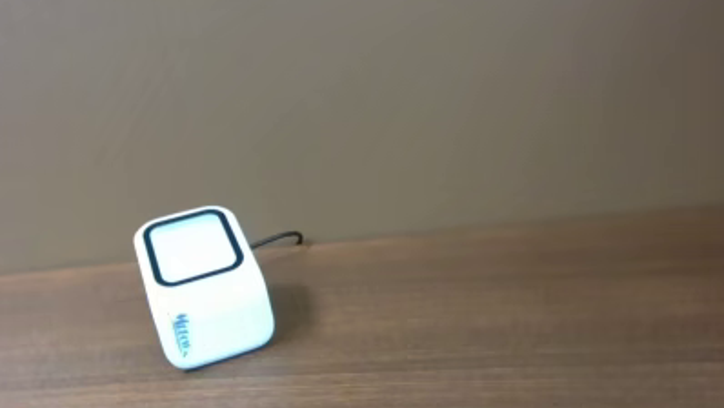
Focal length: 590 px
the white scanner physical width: 88 mm
